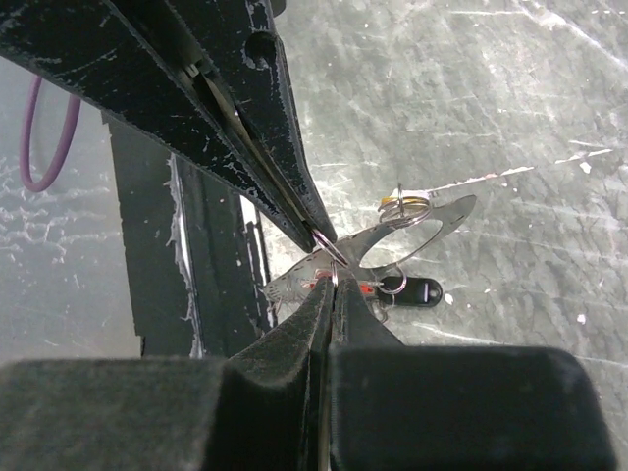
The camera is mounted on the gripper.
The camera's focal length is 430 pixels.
> Does the surface at (x=484, y=217) lie beyond 20 cm of the camera?
Yes.
> Which is at less depth: the surface at (x=624, y=309) or the surface at (x=249, y=112)?
surface at (x=249, y=112)
> Which is further into the scene, the surface at (x=501, y=211) or the surface at (x=266, y=148)?
surface at (x=501, y=211)
